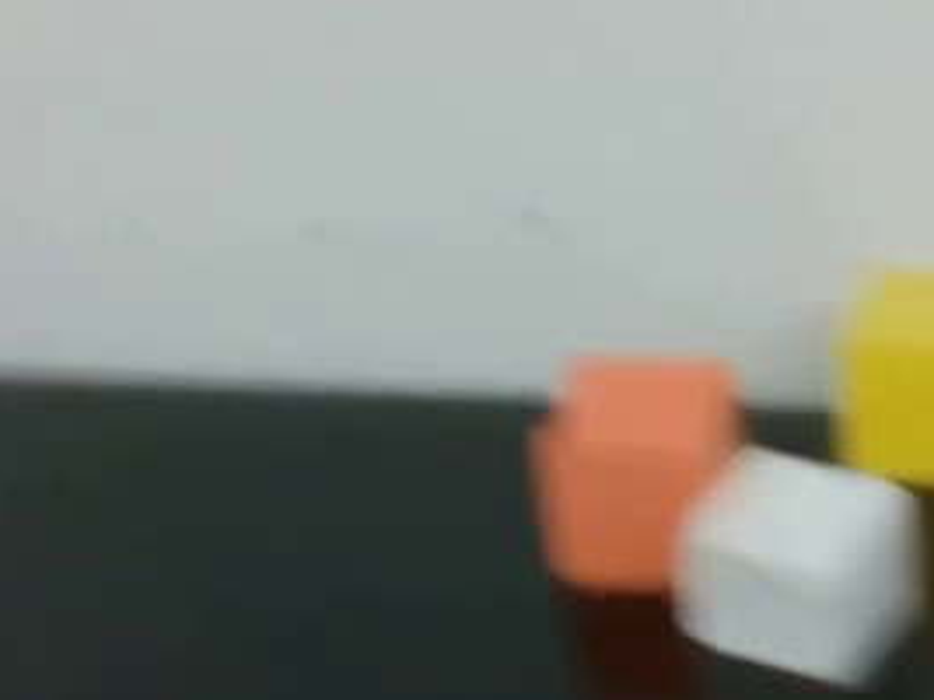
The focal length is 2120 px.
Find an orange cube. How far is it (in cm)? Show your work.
Pixel: (645, 432)
Endpoints: (636, 362), (636, 589)
Apparent size = 589 - 362 = 227 px
True size: about 4.9 cm
Distance from the camera = focal length * true size / apparent size = 2120 * 4.9 / 227 = 45.8 cm
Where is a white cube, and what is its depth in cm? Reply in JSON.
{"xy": [799, 554], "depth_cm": 41.1}
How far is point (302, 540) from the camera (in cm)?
48.7
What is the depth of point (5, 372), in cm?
58.6
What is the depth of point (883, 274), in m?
0.48
